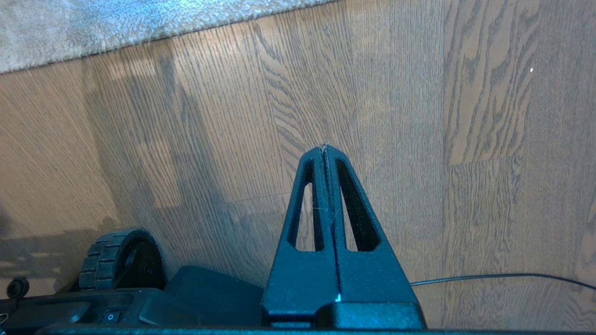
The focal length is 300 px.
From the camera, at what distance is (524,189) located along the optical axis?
1.634 feet

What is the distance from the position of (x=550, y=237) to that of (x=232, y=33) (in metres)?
0.643

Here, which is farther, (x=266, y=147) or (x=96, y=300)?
(x=266, y=147)

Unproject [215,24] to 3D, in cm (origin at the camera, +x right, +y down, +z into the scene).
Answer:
(-11.1, -19.6, 39.8)

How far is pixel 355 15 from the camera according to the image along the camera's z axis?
394mm

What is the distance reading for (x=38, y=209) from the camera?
1.756 ft

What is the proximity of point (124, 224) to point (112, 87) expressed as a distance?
249mm

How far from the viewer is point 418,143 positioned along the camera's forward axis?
18.28 inches

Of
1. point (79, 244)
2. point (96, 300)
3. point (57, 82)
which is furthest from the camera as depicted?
point (79, 244)

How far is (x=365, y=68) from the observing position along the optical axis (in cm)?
42.2

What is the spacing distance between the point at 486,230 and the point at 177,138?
0.551m

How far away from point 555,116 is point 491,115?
100mm

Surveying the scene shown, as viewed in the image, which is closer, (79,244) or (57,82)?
(57,82)

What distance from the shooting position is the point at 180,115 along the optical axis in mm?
458

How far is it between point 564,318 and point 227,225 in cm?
71.5

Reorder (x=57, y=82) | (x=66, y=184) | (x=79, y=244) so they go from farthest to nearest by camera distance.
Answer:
(x=79, y=244) → (x=66, y=184) → (x=57, y=82)

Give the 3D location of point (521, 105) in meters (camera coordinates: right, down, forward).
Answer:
(0.330, -0.098, 0.441)

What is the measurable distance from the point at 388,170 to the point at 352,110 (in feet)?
0.383

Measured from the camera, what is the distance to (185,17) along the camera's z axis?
0.394m

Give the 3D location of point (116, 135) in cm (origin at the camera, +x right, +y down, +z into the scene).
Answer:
(-28.9, -5.7, 47.4)

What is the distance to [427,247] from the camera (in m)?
0.546

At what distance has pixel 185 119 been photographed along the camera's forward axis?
1.515 feet

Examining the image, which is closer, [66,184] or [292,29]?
[292,29]
